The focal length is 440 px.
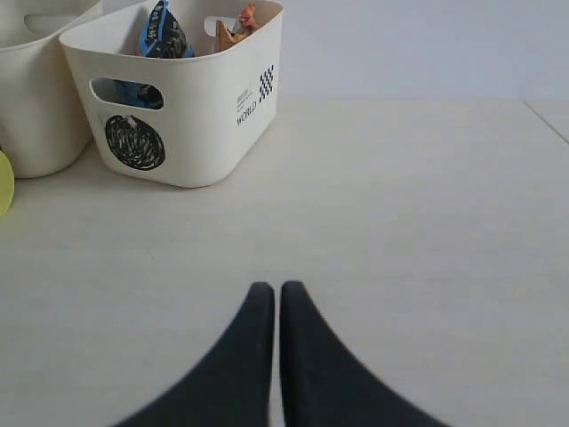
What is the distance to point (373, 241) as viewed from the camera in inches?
15.80

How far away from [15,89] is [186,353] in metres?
0.30

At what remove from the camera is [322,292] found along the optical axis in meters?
0.35

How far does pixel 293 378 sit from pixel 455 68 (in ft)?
2.12

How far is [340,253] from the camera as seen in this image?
0.39 m

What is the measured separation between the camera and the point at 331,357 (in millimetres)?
80

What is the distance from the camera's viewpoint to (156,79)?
38.5 cm

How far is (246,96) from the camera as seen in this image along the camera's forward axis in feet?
1.53

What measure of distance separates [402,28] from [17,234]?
523 mm

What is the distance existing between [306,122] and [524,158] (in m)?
0.27

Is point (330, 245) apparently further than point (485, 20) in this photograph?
No

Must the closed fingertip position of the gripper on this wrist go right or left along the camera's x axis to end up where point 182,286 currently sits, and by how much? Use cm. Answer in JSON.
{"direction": "left", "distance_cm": 8.1}

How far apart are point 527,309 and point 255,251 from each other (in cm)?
22.1

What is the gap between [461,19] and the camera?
0.59m

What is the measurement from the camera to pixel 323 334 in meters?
0.09

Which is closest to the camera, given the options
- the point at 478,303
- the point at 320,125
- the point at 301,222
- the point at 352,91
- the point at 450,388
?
the point at 450,388

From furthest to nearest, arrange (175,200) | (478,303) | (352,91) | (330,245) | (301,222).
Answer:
(352,91)
(175,200)
(301,222)
(330,245)
(478,303)

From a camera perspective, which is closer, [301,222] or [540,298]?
[540,298]

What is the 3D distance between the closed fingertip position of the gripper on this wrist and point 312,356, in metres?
0.04

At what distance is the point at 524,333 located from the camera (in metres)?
0.32

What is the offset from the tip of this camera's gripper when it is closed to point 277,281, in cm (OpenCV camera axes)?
(-0.4, 4.0, 24.1)

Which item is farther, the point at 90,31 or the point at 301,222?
the point at 90,31

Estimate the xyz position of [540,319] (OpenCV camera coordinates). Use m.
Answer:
(0.192, 0.094, 0.332)

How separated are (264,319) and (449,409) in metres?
0.24

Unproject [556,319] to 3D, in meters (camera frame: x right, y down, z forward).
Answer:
(0.205, 0.094, 0.332)

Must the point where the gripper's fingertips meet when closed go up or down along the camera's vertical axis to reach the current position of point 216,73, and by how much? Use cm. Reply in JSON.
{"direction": "up", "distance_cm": 14.1}

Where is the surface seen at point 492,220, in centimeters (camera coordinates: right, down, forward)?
(20.2, 2.4, 42.8)
